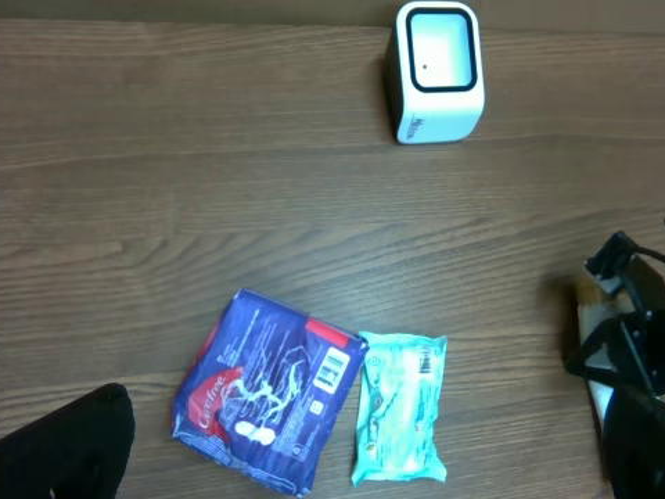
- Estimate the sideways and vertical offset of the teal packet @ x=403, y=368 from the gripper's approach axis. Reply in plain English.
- The alignment correction needed for the teal packet @ x=403, y=368 in gripper coordinates is 38mm to the right and 198mm down.
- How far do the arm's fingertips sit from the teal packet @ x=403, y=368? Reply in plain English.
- The gap between the jaw tips and the teal packet @ x=403, y=368 is about 316mm.
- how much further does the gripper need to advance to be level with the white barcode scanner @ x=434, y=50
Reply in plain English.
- In the gripper's forward direction, the gap from the tips to the white barcode scanner @ x=434, y=50 measures 421mm.
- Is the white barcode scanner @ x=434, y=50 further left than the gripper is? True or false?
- False.
